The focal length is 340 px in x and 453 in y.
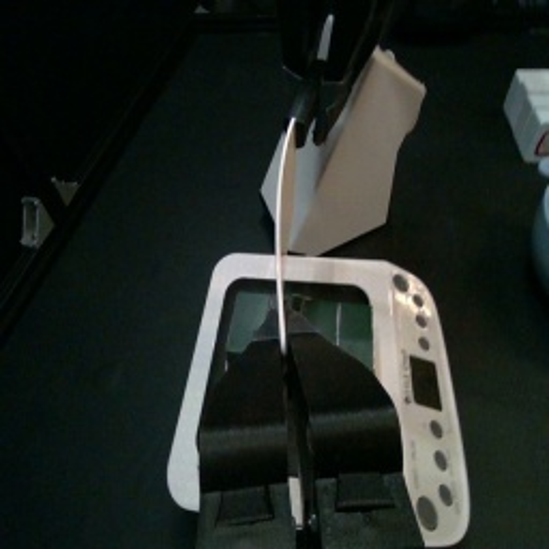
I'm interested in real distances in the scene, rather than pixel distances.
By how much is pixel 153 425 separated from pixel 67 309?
12.9cm

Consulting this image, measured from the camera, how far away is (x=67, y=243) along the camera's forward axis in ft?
1.12

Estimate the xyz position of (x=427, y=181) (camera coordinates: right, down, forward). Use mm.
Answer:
(155, -73, 341)

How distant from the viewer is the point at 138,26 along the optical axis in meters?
0.46

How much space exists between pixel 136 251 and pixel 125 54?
235 millimetres

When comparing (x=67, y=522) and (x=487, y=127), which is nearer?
(x=67, y=522)

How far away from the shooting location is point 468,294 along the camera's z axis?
0.889ft

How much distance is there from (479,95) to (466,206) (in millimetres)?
163

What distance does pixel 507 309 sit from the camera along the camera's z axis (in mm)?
261

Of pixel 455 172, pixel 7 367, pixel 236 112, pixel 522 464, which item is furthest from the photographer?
pixel 236 112

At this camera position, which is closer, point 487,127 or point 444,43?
point 487,127

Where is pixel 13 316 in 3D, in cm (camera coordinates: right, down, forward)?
(-23.3, 2.6, 29.6)

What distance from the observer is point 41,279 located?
1.046 feet

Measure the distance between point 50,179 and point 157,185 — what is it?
103 mm

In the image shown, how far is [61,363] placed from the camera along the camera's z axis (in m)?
0.27

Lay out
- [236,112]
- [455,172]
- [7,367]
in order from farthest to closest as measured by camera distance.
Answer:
[236,112]
[455,172]
[7,367]

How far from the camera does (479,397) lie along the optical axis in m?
0.23

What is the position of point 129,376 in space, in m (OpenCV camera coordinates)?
(-0.114, 0.058, 0.262)

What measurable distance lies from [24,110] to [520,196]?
47.0 centimetres

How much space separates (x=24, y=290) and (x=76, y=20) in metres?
0.22

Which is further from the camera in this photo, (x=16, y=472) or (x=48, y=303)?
(x=48, y=303)

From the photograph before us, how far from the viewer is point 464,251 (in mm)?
293

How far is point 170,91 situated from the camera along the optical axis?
47.8 centimetres
